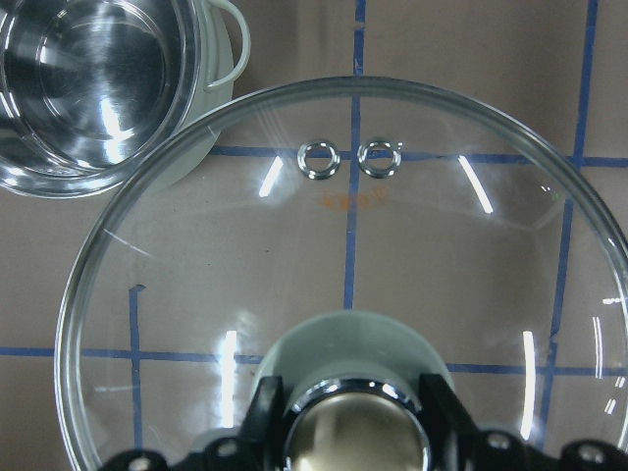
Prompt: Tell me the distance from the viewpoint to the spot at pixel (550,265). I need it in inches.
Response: About 19.6 in from the camera.

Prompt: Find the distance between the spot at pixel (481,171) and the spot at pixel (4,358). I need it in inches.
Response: approx 23.1 in

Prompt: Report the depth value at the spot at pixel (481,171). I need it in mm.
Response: Looks like 483 mm.

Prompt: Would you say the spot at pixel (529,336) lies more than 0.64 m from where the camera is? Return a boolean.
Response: false

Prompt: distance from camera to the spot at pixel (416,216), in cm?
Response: Somewhere near 49.5 cm.

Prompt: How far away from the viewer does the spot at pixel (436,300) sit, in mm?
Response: 509 mm.

